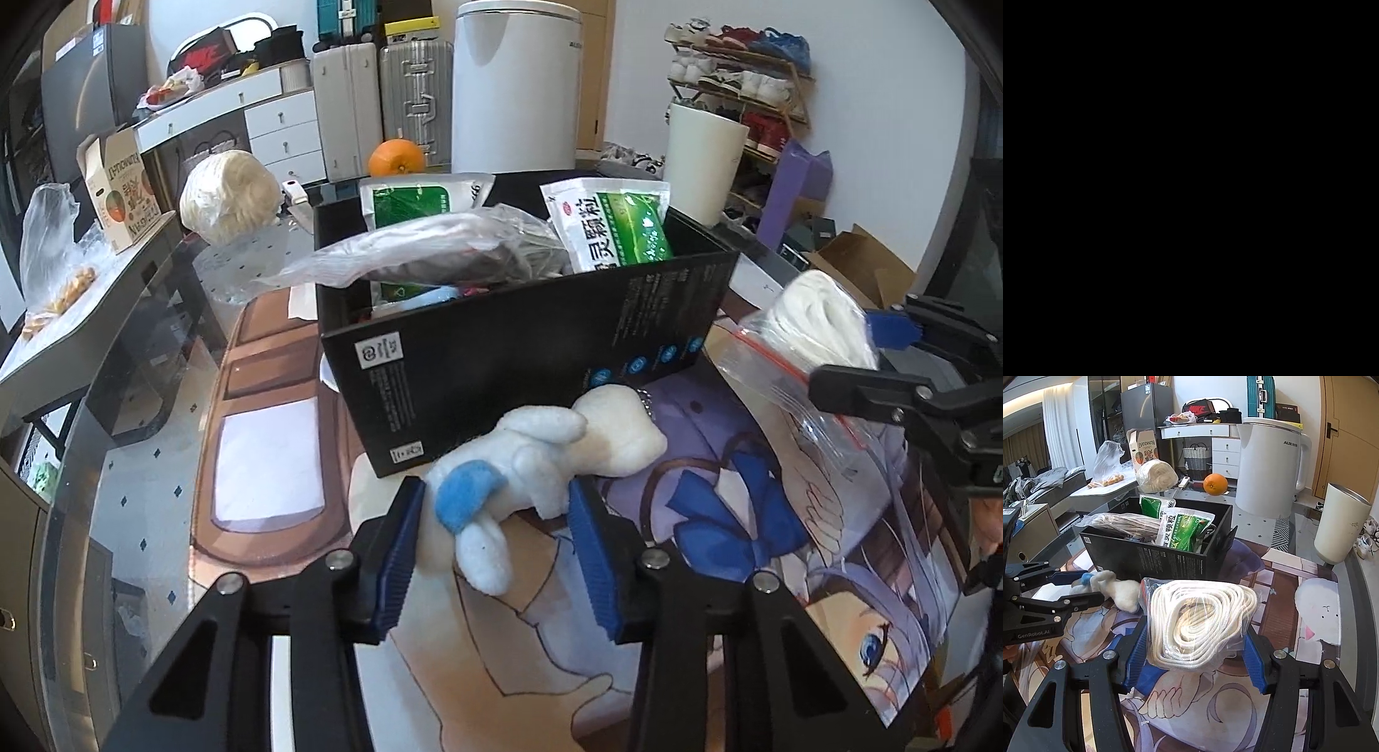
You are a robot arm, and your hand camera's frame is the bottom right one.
> How distant is the mat @ column 1281, row 616 from the spot at column 1079, row 512?
1461 millimeters
> Find the difference in distance from the camera, the mat @ column 1281, row 616 versus the spot at column 1262, row 641.
95 millimeters
> Please report the distance between the lens and the spot at column 1079, row 512.
1156 millimeters
> Along the viewing direction, how far away is the spot at column 1263, row 469?
304 millimeters
